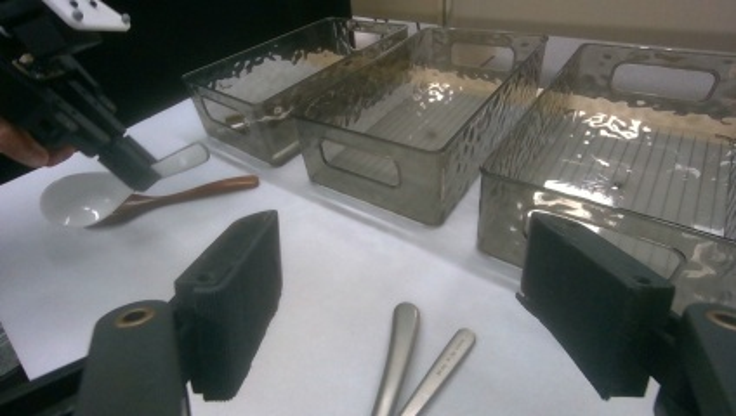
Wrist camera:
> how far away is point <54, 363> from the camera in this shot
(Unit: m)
0.263 m from the camera.
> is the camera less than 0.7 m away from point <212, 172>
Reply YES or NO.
YES
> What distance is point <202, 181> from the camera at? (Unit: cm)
Looks like 41.4 cm.
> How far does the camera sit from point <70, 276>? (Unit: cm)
Point <70, 276> sits about 32.6 cm away.
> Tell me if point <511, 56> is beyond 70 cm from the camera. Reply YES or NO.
NO
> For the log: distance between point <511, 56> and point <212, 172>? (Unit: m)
Close to 0.374 m.
